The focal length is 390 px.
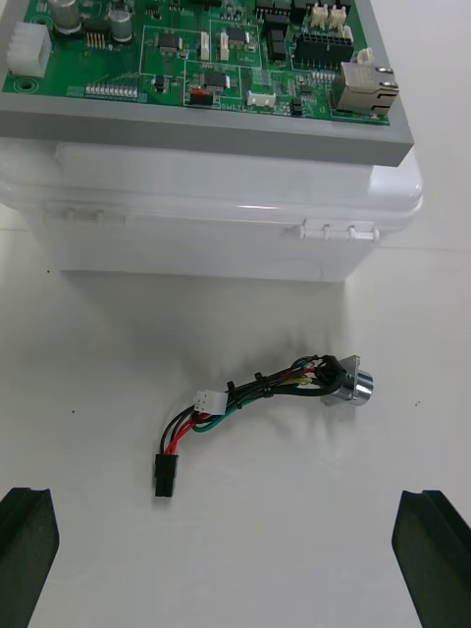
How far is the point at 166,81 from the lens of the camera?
6.81 inches

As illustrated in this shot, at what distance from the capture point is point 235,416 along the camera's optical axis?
273 millimetres

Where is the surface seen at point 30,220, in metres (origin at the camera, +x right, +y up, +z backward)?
(-0.119, 0.057, -0.229)

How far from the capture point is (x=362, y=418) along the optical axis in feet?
0.928

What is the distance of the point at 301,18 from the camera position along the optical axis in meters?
0.203

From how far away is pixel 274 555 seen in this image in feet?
0.794

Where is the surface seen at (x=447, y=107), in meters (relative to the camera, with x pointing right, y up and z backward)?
(0.256, 0.244, -0.448)

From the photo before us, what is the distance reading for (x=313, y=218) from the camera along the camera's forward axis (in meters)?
0.223

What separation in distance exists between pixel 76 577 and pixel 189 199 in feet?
0.751

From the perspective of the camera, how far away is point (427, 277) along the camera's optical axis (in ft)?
1.120

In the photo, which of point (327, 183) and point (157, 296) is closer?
point (327, 183)

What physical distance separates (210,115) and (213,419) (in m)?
0.178

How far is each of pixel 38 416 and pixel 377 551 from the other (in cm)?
24.0

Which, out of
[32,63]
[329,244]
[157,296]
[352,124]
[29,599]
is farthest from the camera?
[157,296]

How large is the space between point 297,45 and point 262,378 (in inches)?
7.52

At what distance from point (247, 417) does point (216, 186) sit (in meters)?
0.158

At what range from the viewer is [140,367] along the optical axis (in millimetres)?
279

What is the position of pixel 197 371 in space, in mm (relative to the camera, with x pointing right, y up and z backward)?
(-24, -41, -283)

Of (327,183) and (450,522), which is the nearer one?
(450,522)

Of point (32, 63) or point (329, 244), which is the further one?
point (329, 244)

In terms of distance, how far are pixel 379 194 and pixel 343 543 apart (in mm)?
219

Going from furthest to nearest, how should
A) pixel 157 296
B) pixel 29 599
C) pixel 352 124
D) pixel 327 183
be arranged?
pixel 157 296 > pixel 327 183 > pixel 352 124 > pixel 29 599

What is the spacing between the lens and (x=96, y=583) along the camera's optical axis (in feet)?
0.738
